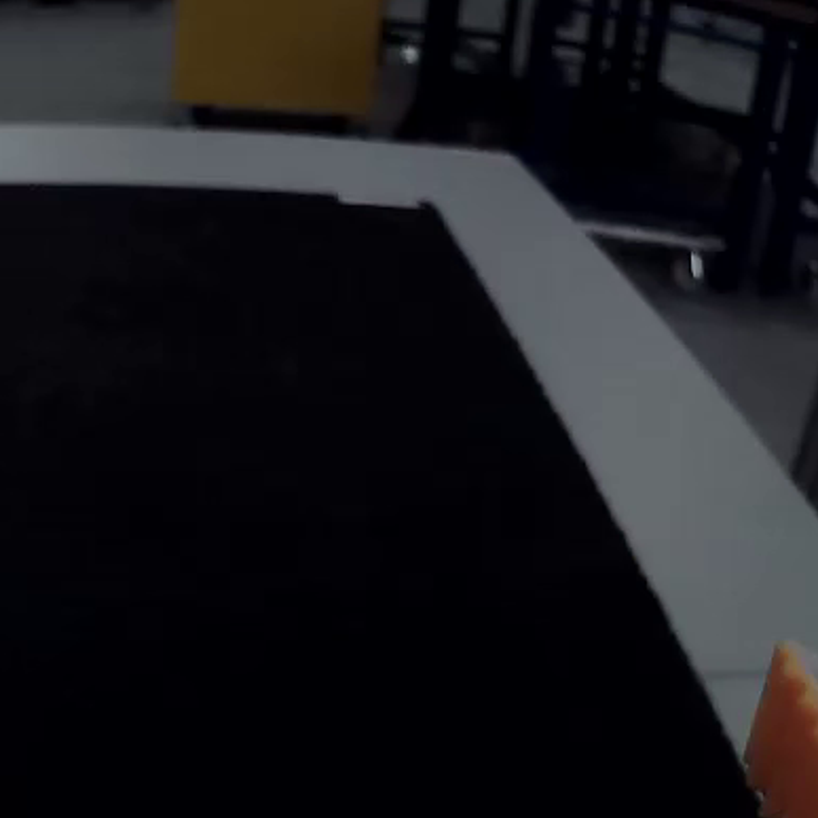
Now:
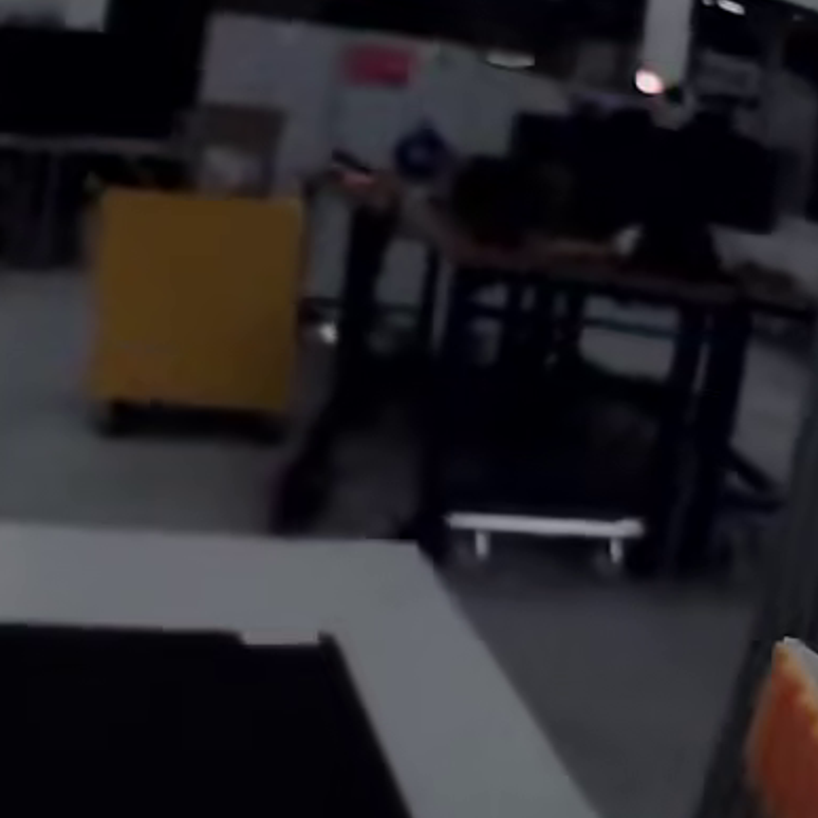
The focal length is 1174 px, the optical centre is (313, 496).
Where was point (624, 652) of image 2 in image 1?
[710, 349]
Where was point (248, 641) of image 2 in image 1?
[345, 201]
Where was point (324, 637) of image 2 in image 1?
[424, 203]
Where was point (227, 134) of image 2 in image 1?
out of view
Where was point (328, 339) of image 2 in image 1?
[410, 59]
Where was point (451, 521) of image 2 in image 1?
hidden
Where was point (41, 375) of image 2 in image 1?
[121, 87]
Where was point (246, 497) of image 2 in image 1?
hidden
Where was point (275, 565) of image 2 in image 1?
[372, 155]
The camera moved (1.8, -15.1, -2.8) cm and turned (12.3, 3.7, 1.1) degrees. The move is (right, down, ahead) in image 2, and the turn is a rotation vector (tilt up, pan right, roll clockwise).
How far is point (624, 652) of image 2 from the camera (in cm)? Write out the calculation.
Match in image 1: (710, 349)
Lens distortion: too large to triangulate
Estimated depth ≈ 240.1 cm
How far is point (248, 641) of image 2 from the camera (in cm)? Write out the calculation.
Match in image 1: (345, 201)
Lens distortion: too large to triangulate
Estimated depth ≈ 92.3 cm
